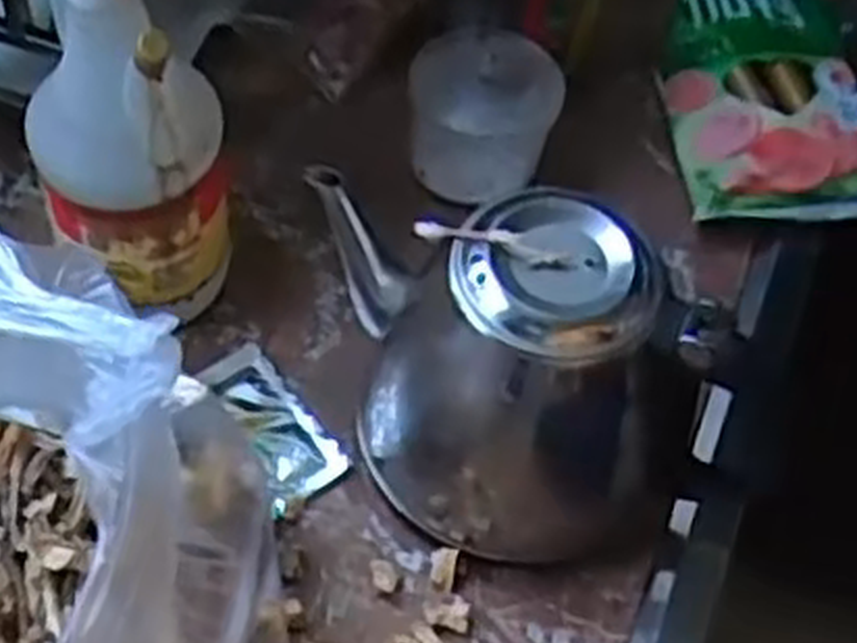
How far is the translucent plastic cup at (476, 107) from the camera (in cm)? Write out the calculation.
Edge pixels: (477, 28), (477, 207)
Physical span ~ 9.7 cm
Apparent span = 207 - 28 = 179 px
Focal length ~ 1210 px
Depth = focal length * physical span / apparent span = 1210 * 9.7 / 179 = 65.6 cm
